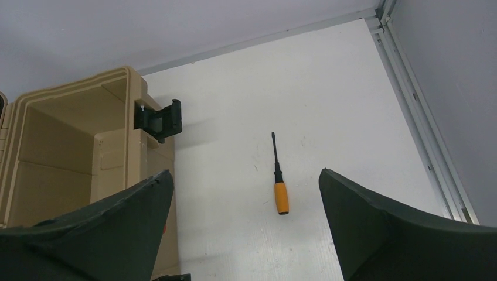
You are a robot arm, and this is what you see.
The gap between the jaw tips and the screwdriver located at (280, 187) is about 0.311 meters.
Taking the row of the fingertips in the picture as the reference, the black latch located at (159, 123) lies above it.
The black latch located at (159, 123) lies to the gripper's left.
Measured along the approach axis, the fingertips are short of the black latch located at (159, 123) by 0.203 meters.
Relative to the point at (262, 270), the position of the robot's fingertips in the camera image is higher.
